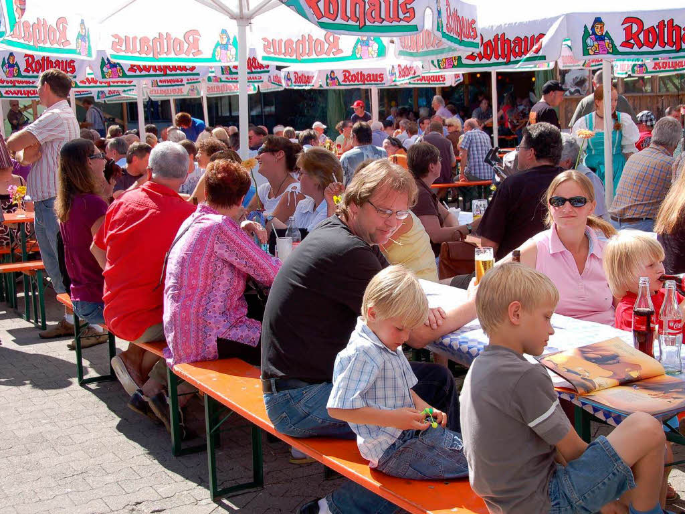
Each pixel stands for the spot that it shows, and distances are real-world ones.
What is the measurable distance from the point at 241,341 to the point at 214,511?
878mm

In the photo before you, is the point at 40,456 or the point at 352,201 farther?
the point at 40,456

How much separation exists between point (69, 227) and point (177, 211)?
1153 mm

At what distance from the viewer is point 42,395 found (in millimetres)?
5254

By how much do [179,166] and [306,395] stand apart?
220 centimetres

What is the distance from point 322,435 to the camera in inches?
118

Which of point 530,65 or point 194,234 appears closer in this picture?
point 194,234

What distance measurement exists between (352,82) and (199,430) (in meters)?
9.14

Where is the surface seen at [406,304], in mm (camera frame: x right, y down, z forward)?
(210, 155, 2488)

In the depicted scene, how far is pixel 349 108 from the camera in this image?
81.3 feet

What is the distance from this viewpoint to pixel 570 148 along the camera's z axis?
20.1 ft

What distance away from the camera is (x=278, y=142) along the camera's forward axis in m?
6.38

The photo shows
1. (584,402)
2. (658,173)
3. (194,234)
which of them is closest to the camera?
(584,402)

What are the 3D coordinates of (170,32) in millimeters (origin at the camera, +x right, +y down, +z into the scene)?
(-1797, -2351, 7922)

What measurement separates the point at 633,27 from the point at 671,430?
4.78m

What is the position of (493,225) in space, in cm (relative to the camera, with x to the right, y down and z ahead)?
(92, -19, 464)

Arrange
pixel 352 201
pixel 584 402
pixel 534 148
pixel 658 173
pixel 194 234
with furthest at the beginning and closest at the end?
pixel 658 173 > pixel 534 148 > pixel 194 234 > pixel 352 201 > pixel 584 402

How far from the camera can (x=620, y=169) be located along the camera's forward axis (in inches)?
340

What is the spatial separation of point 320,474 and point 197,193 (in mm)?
2707

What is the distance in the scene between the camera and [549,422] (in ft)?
6.97

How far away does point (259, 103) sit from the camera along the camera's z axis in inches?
1019

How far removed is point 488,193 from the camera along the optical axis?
11984 mm
